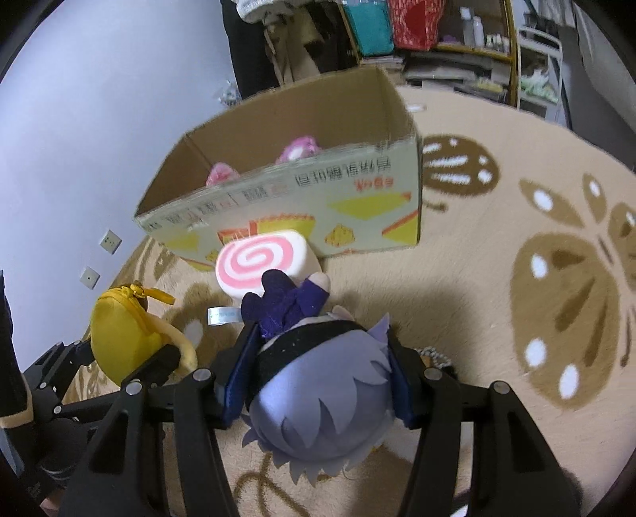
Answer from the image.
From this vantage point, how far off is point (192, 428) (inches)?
2.0 inches
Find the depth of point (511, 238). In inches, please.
6.6 inches
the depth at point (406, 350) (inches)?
3.6 inches
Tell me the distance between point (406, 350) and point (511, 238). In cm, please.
16.9 centimetres
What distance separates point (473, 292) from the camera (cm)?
16.3 centimetres
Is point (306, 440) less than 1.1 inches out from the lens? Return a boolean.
false
